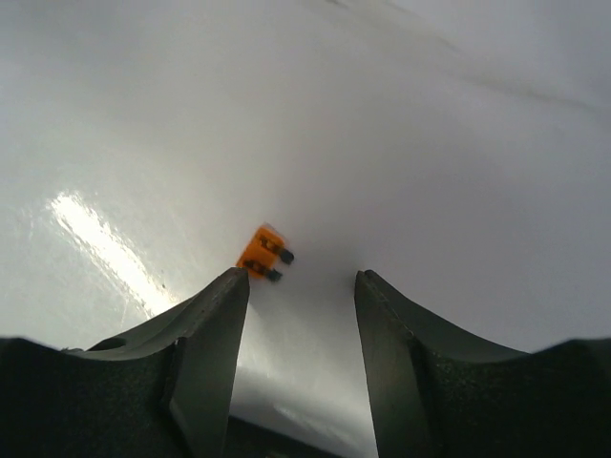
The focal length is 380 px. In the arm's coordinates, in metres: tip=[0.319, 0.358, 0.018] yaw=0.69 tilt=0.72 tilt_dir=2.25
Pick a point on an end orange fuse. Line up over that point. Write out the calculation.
End orange fuse: at (265, 248)
Spot straight below the gripper: (294, 274)
Offset right in the picture ≈ -0.012 m
Offset up in the picture ≈ 0.011 m
Picture right, in the arm's axes = (cos(yaw), sin(yaw)) = (cos(0.69), sin(0.69)) = (0.771, 0.637)
Picture up, in the arm's axes = (-sin(yaw), cos(yaw)) = (-0.637, 0.771)
Move = offset right × picture right + offset up × picture up = -0.012 × (0.771, 0.637) + 0.011 × (-0.637, 0.771) = (-0.016, 0.001) m
Goal = tip + move = (0.319, 0.358) + (-0.016, 0.001) = (0.303, 0.359) m
Length of the move = √((-0.016)² + 0.001²) = 0.016 m
Lined up before moving (within 0.02 m)? 0.016 < 0.02, so yes
